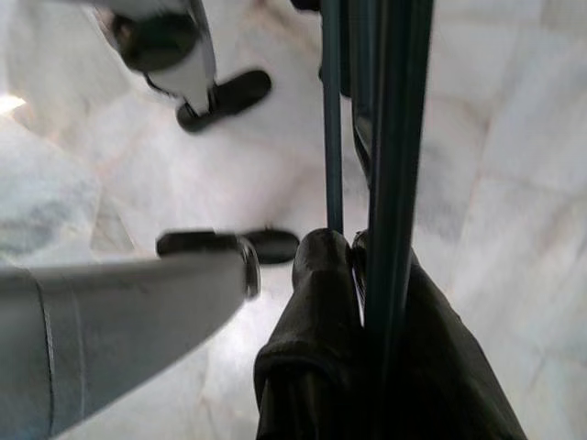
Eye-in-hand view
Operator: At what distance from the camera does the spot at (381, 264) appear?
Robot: about 2.3 in
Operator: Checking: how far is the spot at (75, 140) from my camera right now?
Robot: about 28.4 in
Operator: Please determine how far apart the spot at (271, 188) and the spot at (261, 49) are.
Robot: about 10.2 in
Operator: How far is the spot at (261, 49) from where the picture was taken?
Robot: about 26.6 in
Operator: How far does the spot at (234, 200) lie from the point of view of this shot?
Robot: about 26.9 in
